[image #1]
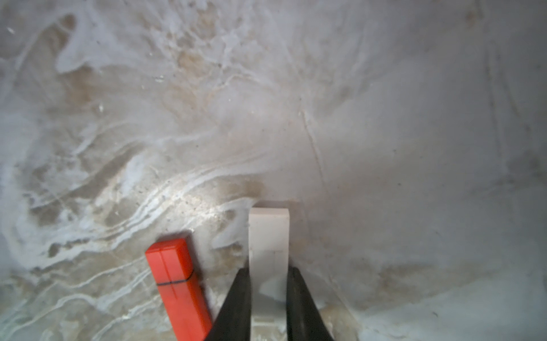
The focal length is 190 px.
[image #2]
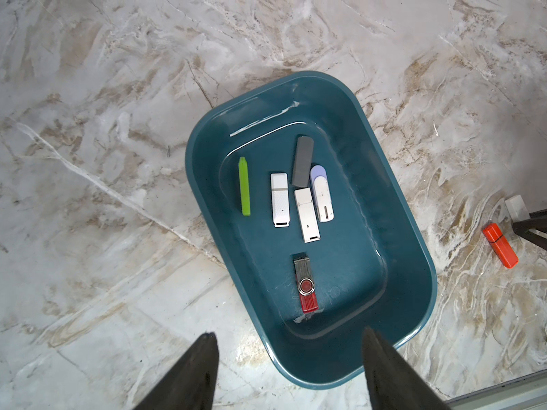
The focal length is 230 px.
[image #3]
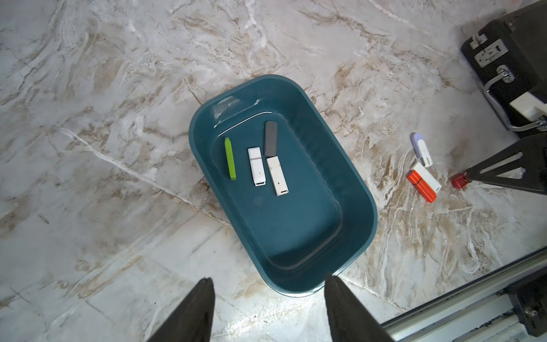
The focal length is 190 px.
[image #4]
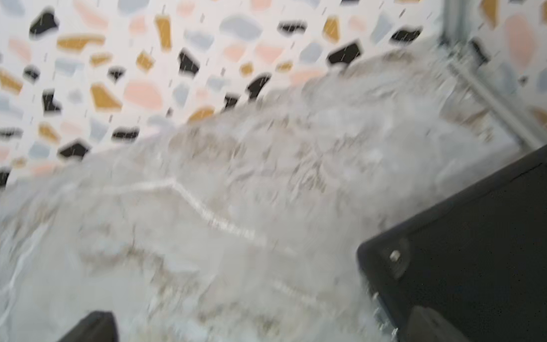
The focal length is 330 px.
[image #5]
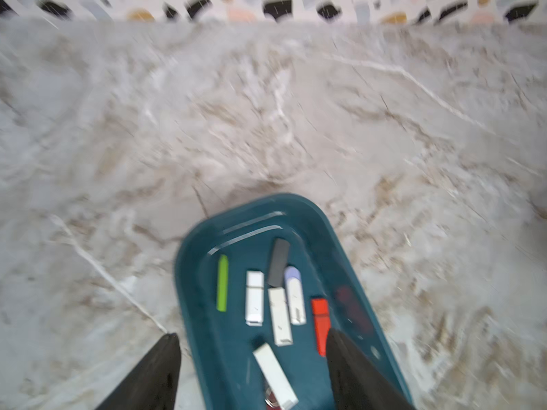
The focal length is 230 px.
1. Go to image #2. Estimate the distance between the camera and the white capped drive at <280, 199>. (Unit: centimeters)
Around 25.0 cm
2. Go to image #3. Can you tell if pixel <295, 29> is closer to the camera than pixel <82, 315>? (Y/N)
N
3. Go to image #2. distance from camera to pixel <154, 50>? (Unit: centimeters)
Around 26.5 cm
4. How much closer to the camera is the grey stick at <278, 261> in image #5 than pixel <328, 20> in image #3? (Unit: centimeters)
10.1 cm
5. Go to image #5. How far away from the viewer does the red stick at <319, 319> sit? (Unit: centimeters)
Around 26.3 cm
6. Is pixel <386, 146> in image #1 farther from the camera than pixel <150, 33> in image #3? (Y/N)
N
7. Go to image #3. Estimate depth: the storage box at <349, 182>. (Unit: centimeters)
Around 26.2 cm
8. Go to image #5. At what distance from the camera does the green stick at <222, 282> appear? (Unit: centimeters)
Around 25.6 cm
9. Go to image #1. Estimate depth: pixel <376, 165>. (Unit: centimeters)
Around 8.2 cm
